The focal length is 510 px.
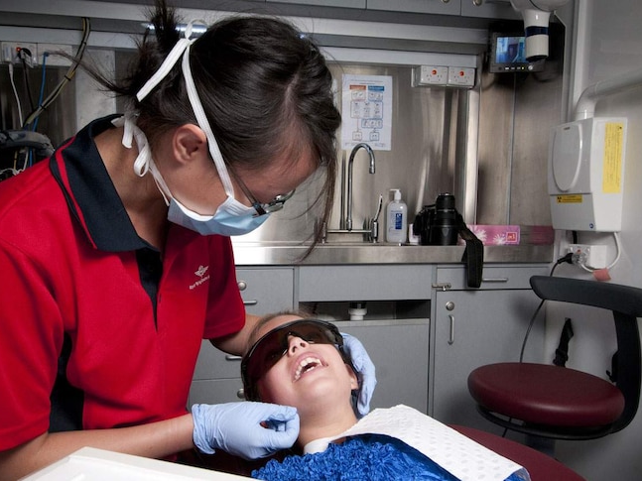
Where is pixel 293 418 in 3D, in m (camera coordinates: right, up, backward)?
(-0.05, -0.34, -0.97)

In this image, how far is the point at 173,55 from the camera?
2.63 feet

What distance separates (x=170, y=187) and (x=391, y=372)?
162 cm

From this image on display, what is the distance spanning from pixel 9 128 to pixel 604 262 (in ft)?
9.00

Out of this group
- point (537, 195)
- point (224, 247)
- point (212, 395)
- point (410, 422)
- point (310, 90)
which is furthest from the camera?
point (537, 195)

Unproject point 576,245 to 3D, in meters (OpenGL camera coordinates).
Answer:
(1.08, -0.02, -2.20)

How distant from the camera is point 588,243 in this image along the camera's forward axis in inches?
86.4

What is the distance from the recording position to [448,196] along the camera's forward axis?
2.43 meters

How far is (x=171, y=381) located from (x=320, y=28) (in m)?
1.94

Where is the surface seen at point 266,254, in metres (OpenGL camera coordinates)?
(-0.22, -0.06, -2.06)

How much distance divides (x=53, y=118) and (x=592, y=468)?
2.89 meters

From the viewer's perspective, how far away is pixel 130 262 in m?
0.92

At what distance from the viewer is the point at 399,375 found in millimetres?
2245

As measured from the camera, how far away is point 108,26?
234 centimetres

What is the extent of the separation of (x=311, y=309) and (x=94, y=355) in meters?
1.55

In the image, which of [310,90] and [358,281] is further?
[358,281]

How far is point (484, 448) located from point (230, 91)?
0.78 metres

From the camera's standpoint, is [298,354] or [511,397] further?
[511,397]

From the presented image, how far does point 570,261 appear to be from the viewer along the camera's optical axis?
222 centimetres

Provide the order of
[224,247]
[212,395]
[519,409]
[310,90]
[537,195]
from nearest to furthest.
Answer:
1. [310,90]
2. [224,247]
3. [519,409]
4. [212,395]
5. [537,195]

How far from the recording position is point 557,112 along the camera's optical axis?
2427mm

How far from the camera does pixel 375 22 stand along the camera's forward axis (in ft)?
8.10

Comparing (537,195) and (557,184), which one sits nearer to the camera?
(557,184)
